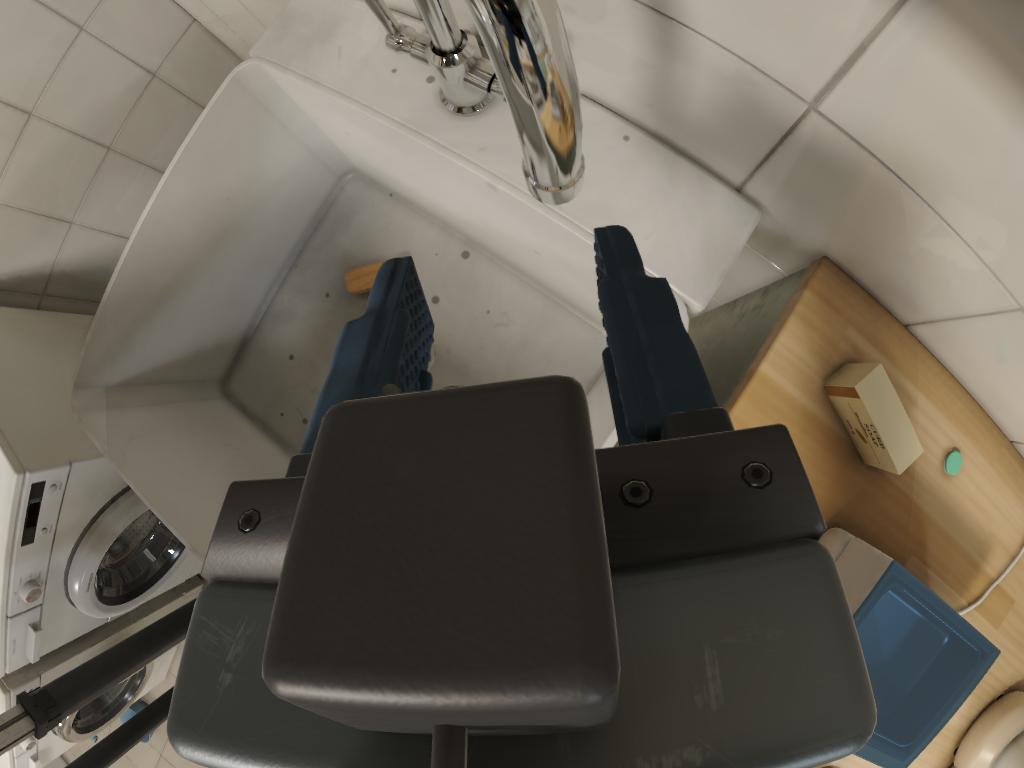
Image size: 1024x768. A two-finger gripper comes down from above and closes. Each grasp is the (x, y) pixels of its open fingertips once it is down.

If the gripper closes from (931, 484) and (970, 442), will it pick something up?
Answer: Yes

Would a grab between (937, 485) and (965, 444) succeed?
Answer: Yes

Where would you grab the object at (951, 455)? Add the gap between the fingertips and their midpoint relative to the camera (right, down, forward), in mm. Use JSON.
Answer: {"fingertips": [[936, 488], [962, 435]], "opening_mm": 60, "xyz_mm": [425, 76, 372]}

